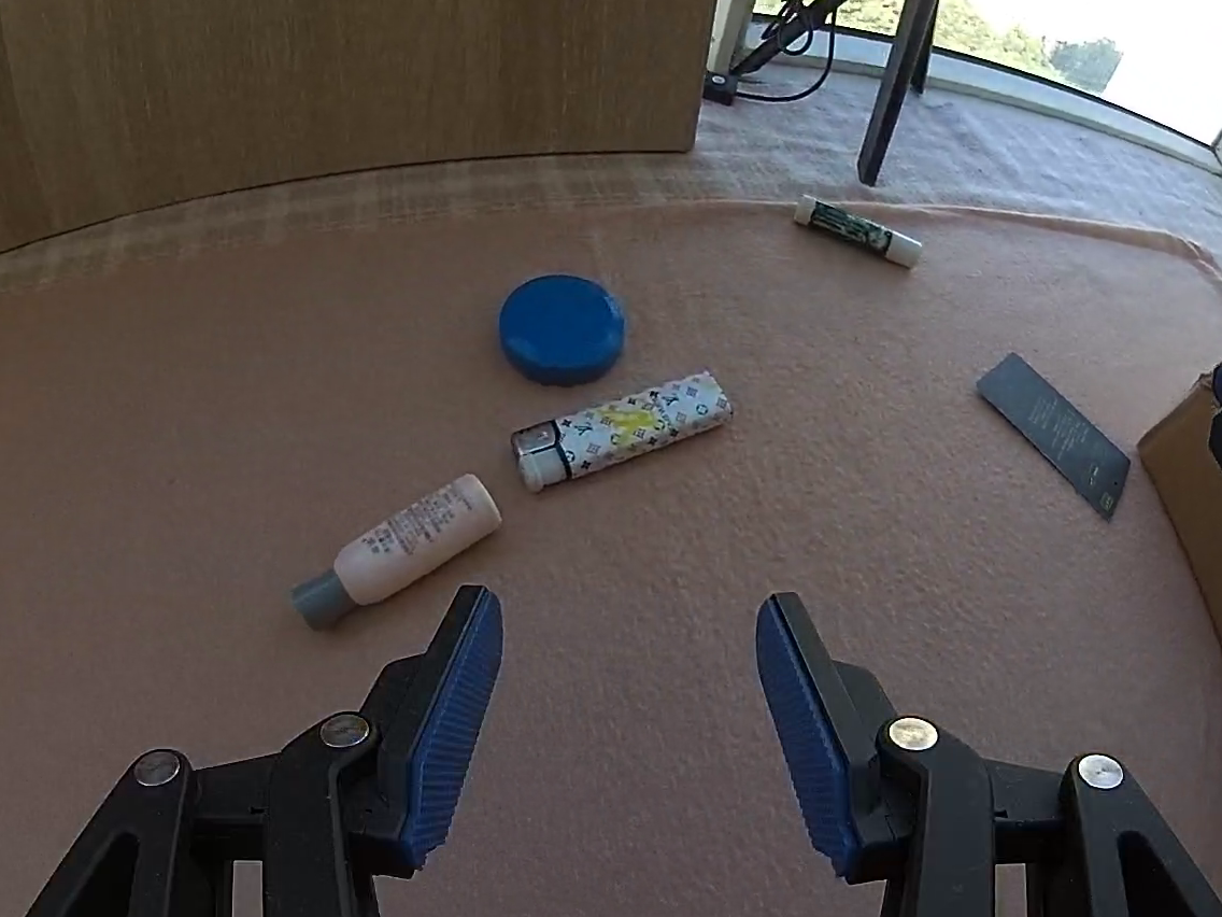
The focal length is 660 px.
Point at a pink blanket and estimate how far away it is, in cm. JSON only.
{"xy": [197, 449], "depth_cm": 21.5}
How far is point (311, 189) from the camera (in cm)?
30.1
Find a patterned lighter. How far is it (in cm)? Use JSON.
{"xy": [624, 429], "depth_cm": 23.6}
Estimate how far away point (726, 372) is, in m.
0.270
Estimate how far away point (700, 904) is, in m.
0.161
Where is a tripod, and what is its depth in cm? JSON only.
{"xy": [896, 72], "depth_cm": 34.1}
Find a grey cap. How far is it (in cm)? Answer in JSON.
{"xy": [324, 598], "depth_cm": 18.1}
